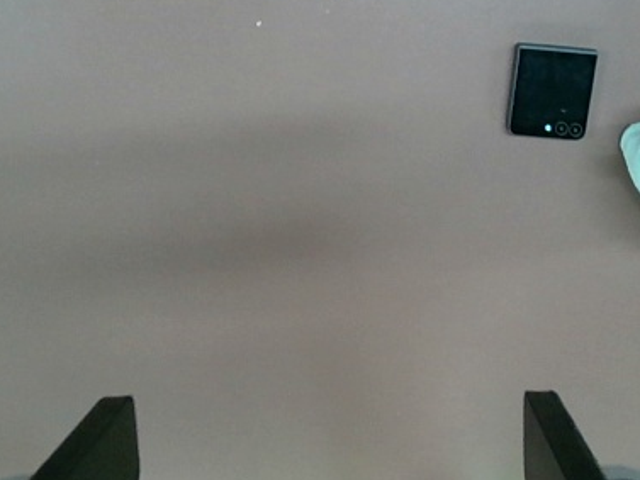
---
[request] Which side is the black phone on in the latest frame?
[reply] Right.
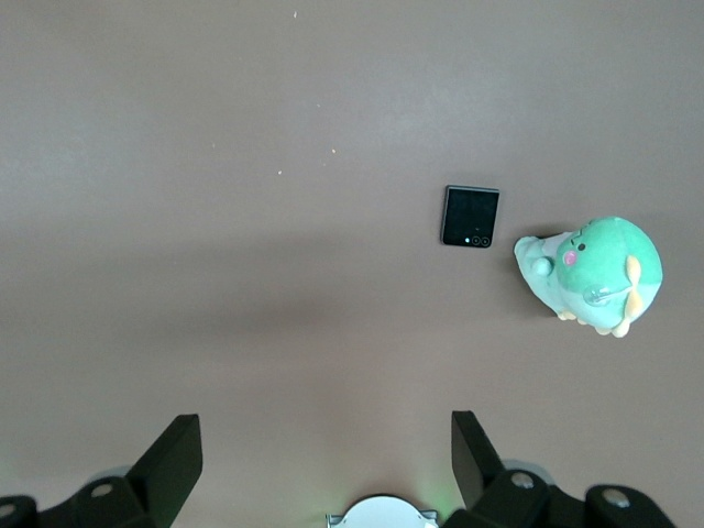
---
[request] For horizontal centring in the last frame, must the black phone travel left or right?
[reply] Left.
